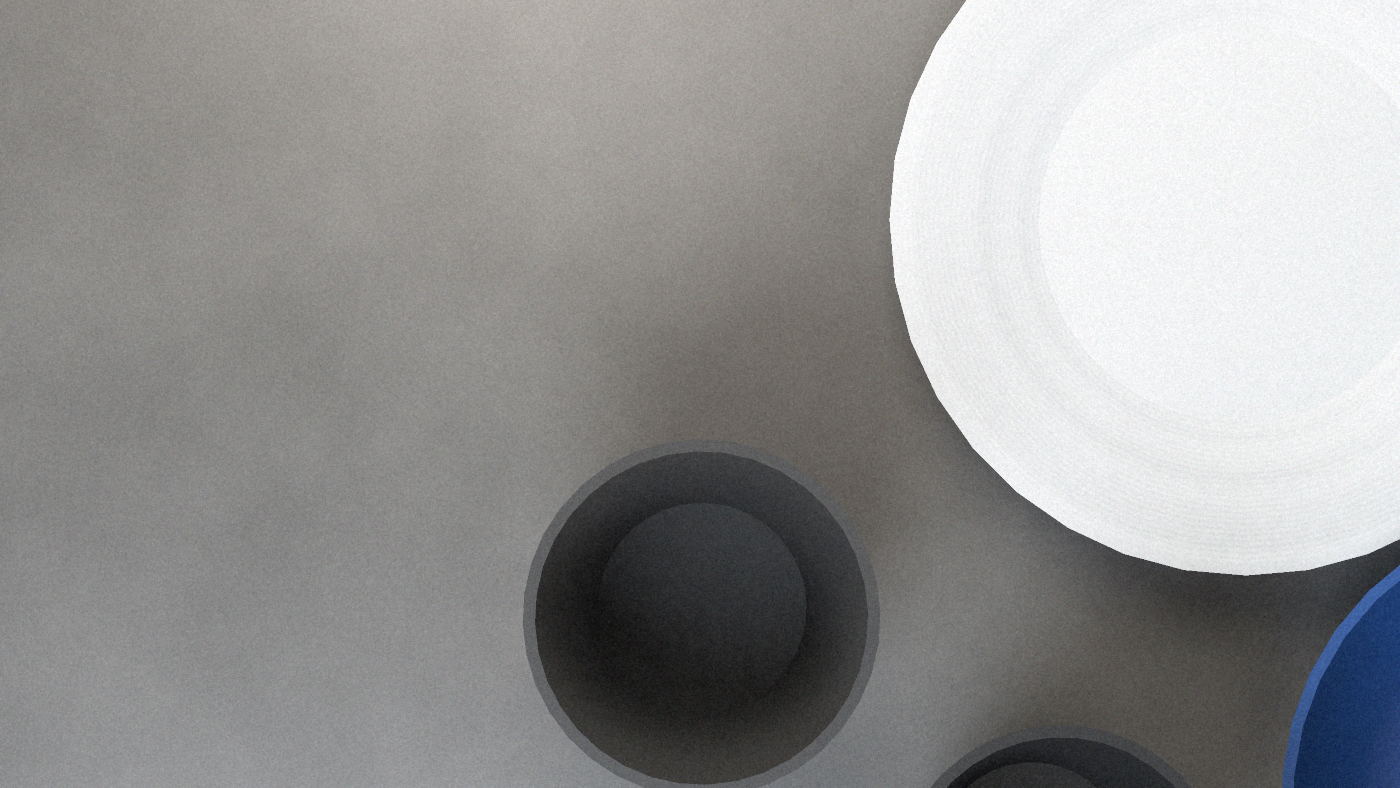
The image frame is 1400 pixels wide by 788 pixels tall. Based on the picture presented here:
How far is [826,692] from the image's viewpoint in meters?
0.995

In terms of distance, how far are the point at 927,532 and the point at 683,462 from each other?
95mm

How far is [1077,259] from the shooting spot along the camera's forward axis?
1053 millimetres

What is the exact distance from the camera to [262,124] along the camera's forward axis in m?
1.058

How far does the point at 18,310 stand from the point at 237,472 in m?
0.072

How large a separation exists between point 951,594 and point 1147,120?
0.135 m

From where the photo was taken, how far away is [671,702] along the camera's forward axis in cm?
105.0

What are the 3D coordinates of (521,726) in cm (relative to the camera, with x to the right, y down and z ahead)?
(-4.7, 8.8, 105.4)

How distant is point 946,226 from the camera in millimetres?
1042

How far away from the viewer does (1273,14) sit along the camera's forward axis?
1.052 meters

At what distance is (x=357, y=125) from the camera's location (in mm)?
1058

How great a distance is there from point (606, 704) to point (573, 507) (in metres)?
0.065

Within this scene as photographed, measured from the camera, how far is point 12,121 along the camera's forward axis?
105.8cm

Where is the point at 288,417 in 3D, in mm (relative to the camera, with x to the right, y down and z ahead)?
(-109, 6, 1056)

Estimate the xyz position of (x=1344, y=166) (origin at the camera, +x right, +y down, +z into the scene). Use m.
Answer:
(0.170, -0.060, 1.053)

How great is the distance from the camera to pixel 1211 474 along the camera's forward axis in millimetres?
1045

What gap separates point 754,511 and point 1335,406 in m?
0.156

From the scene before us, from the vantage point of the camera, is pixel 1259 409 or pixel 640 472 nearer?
pixel 640 472

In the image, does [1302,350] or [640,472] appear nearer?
[640,472]

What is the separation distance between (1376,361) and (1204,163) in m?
0.069
